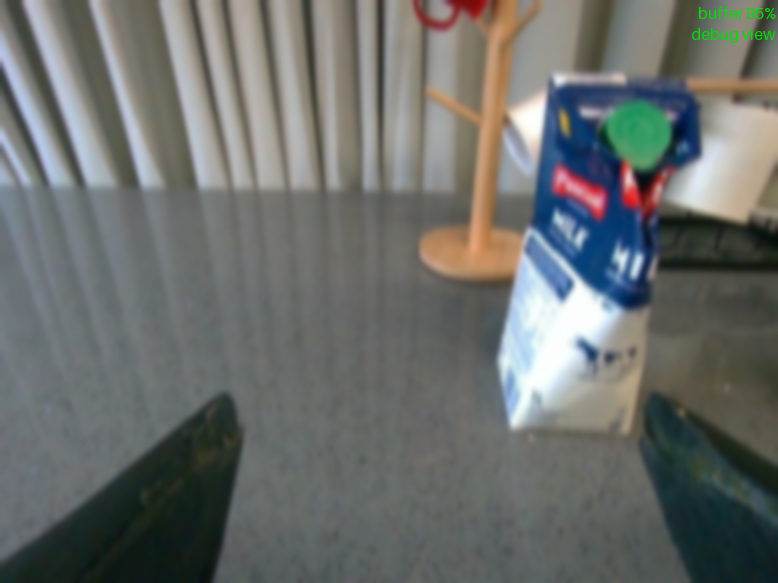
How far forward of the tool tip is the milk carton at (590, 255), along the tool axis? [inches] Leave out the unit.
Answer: 5.7
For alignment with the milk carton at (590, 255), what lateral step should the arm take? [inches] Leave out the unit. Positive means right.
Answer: +3.6
